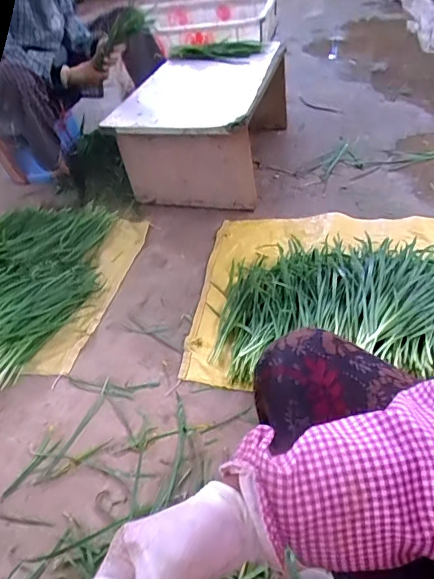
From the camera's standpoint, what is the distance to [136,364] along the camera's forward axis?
3.115ft

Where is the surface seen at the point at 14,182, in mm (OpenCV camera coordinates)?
(-680, -361, 1531)

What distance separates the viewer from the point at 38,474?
0.79 m

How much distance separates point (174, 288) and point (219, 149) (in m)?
0.37

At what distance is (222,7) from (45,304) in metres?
1.28

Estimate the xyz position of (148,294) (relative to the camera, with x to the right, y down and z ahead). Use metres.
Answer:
(-0.165, 0.011, 1.097)

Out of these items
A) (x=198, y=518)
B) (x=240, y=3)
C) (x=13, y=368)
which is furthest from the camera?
(x=240, y=3)

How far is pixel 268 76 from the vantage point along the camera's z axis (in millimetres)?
1253

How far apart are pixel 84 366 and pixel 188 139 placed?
620 mm

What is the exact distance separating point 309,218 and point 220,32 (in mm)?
692

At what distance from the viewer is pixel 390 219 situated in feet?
4.05

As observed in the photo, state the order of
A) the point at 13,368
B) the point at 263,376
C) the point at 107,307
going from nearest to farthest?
the point at 263,376 → the point at 13,368 → the point at 107,307

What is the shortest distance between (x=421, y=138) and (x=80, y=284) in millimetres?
1251

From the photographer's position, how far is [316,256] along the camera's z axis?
1.06 m

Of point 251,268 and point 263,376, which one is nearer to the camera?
point 263,376

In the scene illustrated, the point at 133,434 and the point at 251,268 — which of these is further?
the point at 251,268

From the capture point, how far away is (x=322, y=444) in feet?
1.07

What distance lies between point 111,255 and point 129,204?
25.9cm

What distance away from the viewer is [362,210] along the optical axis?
4.319 feet

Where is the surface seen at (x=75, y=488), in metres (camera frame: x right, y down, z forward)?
(-0.238, 0.333, 0.763)

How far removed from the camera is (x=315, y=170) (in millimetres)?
1483

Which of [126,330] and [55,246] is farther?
[55,246]

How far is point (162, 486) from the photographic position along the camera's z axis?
76.0cm
